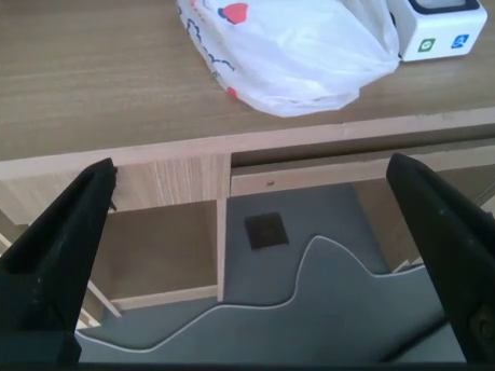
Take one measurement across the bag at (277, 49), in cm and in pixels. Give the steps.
True size ≈ 22.1 cm
Edge pixels: (198, 49), (398, 49)
Apparent size = 398 − 198 = 200 px
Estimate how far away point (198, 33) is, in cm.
38.6
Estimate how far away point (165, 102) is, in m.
0.393
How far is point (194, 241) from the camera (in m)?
0.902
